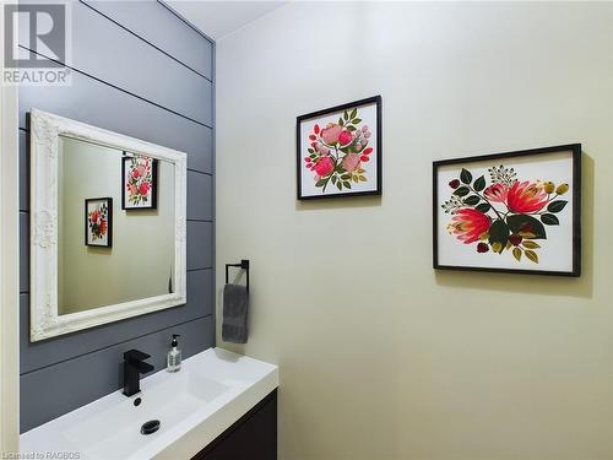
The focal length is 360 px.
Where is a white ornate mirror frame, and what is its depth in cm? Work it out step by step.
Location: (49, 227)
Opposite edges: (83, 124), (86, 328)
Span in the image = sqrt((86 - 83)^2 + (328 - 124)^2) = 204 px
Real span: about 71.5 cm
Distance = focal length * real span / span in the image = 360 * 71.5 / 204 = 126.2 cm
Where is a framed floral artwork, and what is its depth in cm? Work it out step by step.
Location: (510, 212)
Opposite edges: (434, 220), (580, 205)
Span in the image = sqrt((580 - 434)^2 + (220 - 205)^2) = 147 px
Real span: about 49.7 cm
Distance = focal length * real span / span in the image = 360 * 49.7 / 147 = 121.7 cm
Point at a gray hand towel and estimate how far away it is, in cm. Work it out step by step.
Location: (234, 313)
Opposite edges: (234, 342), (236, 285)
Span in the image = sqrt((236 - 234)^2 + (342 - 285)^2) = 57 px
Real span: about 28.3 cm
Distance = focal length * real span / span in the image = 360 * 28.3 / 57 = 178.7 cm
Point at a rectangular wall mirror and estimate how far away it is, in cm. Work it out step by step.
Location: (102, 226)
Opposite edges: (97, 128), (104, 322)
Span in the image = sqrt((104 - 97)^2 + (322 - 128)^2) = 194 px
Real span: about 77.7 cm
Distance = focal length * real span / span in the image = 360 * 77.7 / 194 = 144.2 cm
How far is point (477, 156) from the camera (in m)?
1.253
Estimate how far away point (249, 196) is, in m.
1.782
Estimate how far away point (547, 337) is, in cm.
117.7
